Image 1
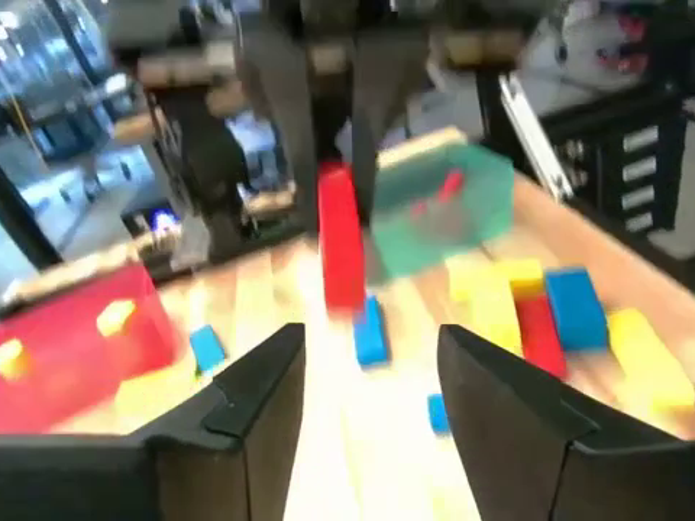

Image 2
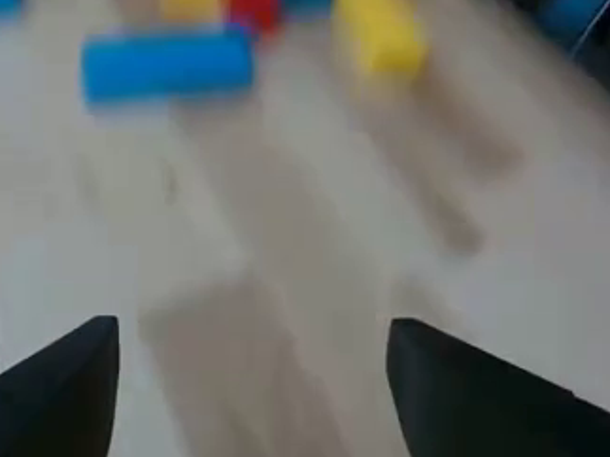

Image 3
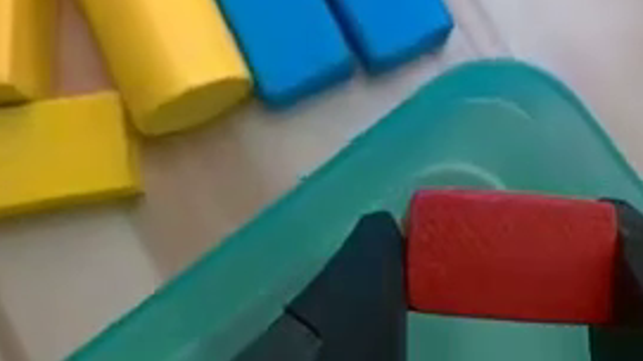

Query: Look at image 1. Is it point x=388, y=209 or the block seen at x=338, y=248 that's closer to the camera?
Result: the block seen at x=338, y=248
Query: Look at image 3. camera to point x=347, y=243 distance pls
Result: about 9.5 cm
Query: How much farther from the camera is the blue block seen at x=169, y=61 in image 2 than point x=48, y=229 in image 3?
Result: 5.7 cm
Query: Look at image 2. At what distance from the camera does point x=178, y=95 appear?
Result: about 27.0 cm
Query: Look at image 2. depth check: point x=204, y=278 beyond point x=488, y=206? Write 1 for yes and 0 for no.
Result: 0
